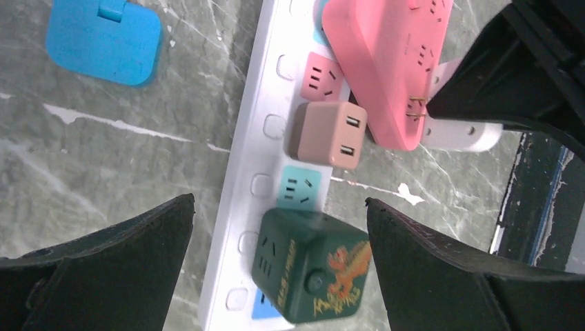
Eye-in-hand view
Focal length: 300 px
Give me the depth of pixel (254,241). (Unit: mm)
214 millimeters.
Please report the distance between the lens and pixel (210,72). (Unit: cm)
23.4 centimeters.
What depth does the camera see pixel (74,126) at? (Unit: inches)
8.4 inches.
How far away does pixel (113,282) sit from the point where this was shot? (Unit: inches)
3.2 inches.
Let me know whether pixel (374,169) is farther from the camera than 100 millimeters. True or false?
True.
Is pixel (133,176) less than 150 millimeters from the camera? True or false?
False.
